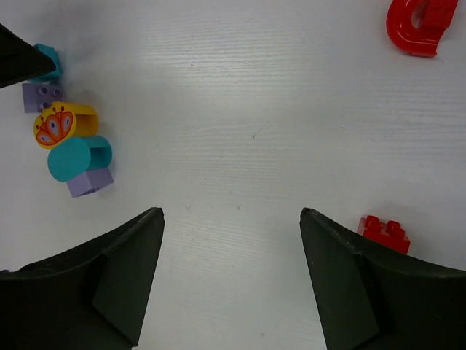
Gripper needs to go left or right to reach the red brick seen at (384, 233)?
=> right
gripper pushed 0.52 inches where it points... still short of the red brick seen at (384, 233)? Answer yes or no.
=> yes
